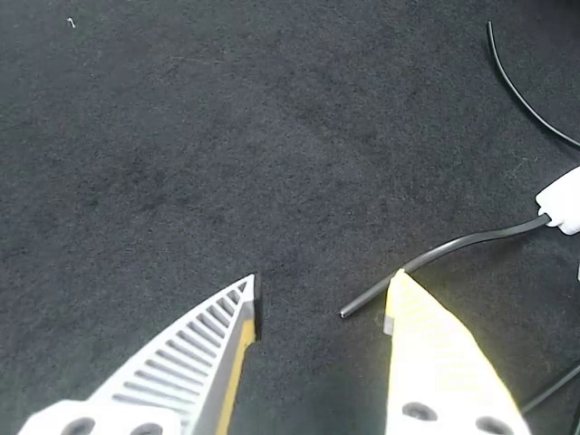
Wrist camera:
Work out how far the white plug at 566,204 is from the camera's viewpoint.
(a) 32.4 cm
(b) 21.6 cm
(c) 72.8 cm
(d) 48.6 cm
(b)
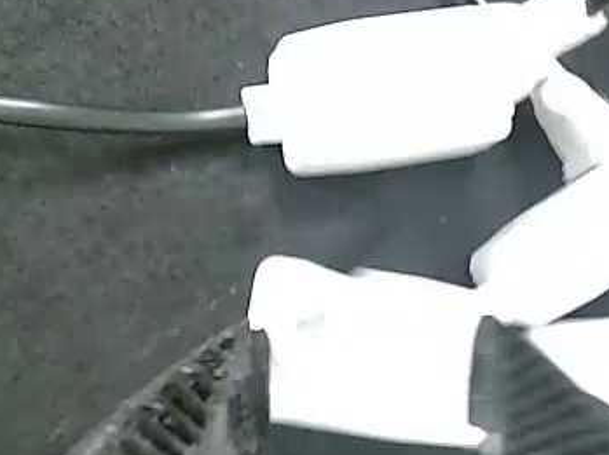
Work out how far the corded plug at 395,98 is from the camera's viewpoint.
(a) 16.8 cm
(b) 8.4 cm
(a)
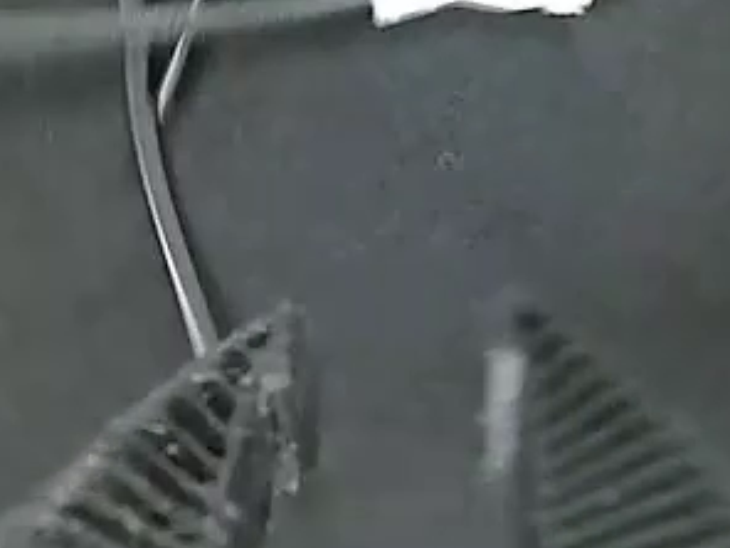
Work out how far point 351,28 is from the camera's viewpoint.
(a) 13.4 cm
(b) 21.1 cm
(b)
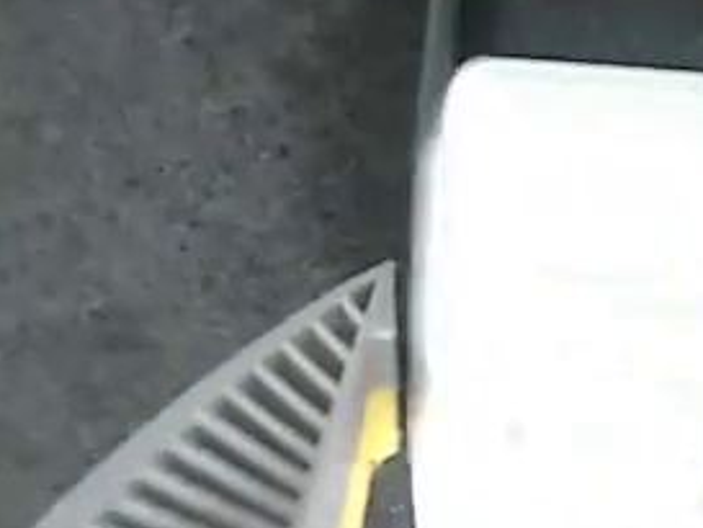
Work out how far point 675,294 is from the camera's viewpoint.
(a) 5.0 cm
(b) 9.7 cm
(b)
